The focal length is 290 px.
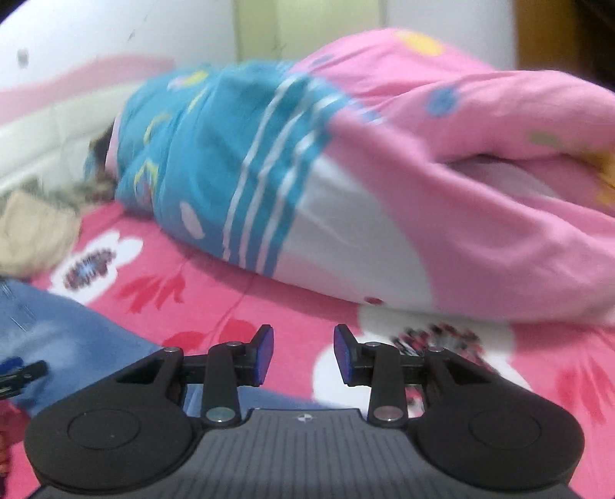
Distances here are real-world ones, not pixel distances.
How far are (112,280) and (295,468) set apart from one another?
0.509 meters

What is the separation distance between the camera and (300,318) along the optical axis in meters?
0.341

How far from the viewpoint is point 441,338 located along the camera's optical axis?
29.4cm

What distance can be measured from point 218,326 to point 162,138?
413 mm

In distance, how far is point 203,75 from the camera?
0.681 metres

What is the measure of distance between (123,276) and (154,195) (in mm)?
177

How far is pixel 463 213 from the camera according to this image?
0.208 m

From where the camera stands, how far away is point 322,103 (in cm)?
22.7

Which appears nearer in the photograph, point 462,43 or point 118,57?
point 118,57

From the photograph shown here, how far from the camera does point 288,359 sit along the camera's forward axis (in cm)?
29.5

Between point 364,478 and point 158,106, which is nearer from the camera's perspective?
point 364,478

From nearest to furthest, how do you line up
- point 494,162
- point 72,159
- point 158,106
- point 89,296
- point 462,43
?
point 494,162 → point 89,296 → point 158,106 → point 72,159 → point 462,43

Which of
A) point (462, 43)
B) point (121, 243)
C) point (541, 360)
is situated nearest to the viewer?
point (541, 360)

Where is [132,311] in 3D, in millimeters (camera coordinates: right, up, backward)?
(-254, -68, -359)

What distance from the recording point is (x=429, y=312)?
0.303 m

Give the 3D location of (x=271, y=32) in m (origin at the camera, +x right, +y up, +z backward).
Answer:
(-0.244, 1.608, -1.494)

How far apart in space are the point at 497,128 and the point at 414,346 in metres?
0.299

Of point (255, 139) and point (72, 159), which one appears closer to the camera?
point (255, 139)

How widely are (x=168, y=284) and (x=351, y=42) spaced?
55.1 centimetres

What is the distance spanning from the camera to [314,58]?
0.455 m

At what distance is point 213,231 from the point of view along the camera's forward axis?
36.0cm

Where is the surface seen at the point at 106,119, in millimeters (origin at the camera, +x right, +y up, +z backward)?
(-851, 618, -883)

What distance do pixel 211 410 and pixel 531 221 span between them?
265 mm
